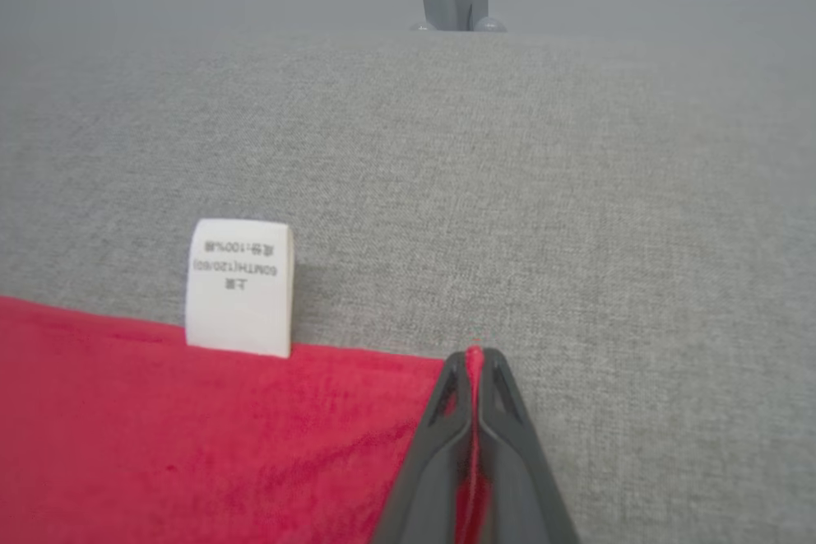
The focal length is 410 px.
How far off is the garment at [163, 464] from the white care label at [240, 258]? Answer: The segment joining the white care label at [240, 258] and the garment at [163, 464] has a length of 48 millimetres.
How far away does the garment sit from the point where this was shot? Answer: Measured from the camera, the garment is 85 millimetres away.
Edge to edge, how wide is the white care label? Answer: Side to side, the width of the white care label is about 25 millimetres.
